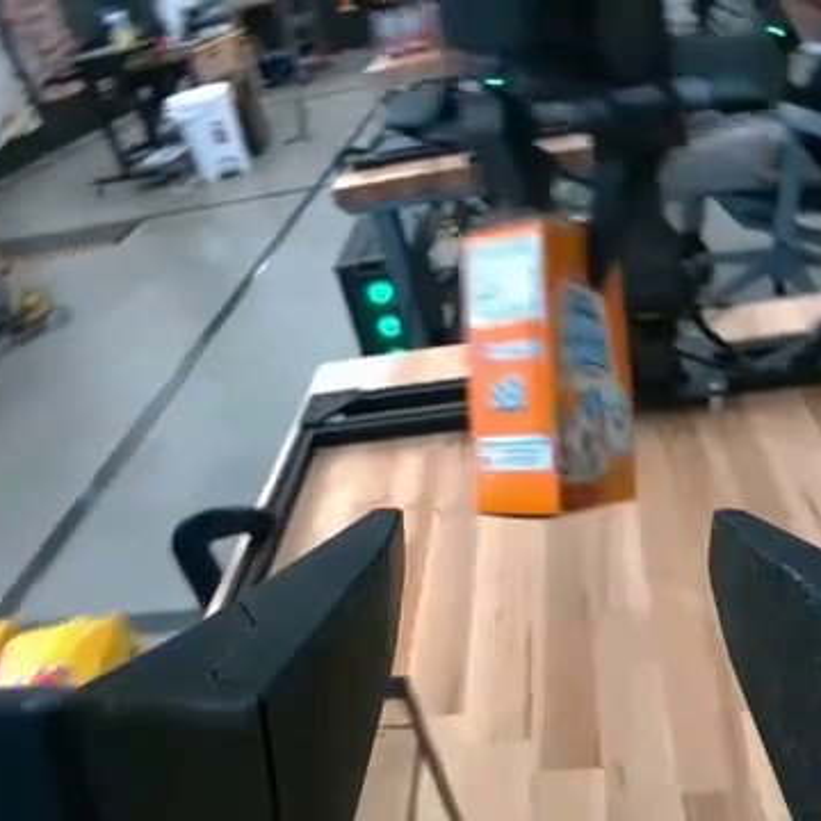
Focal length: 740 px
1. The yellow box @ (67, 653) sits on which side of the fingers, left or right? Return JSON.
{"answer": "left"}
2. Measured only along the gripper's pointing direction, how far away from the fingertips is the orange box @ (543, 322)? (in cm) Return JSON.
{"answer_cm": 19.5}
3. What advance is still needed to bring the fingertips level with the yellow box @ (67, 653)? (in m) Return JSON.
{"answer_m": 0.090}
